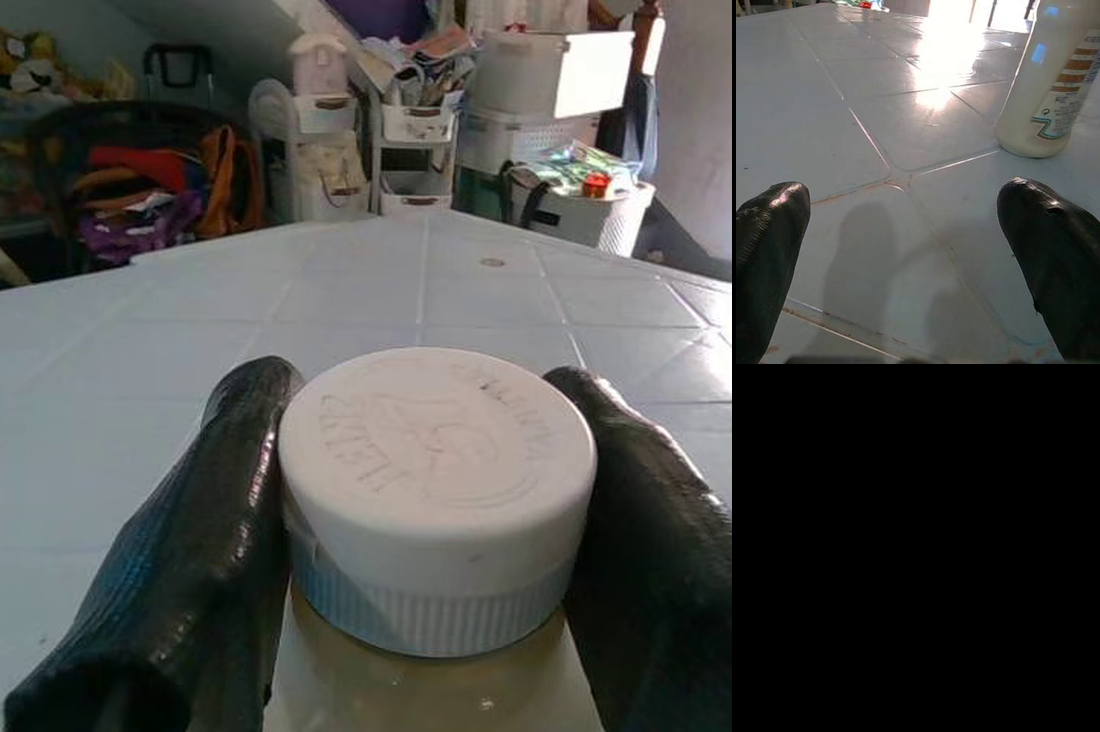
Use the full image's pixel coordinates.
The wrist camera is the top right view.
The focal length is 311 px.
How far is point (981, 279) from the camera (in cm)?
13.7
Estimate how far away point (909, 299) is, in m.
0.127
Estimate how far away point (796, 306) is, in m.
0.121
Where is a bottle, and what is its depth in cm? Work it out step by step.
Pixel: (1054, 72)
Endpoints: (1021, 60), (1091, 84)
Apparent size = sqrt((1091 - 1021)^2 + (84 - 60)^2) = 74 px
Physical size: about 4.6 cm
Depth = focal length * physical size / apparent size = 311 * 4.6 / 74 = 19.3 cm
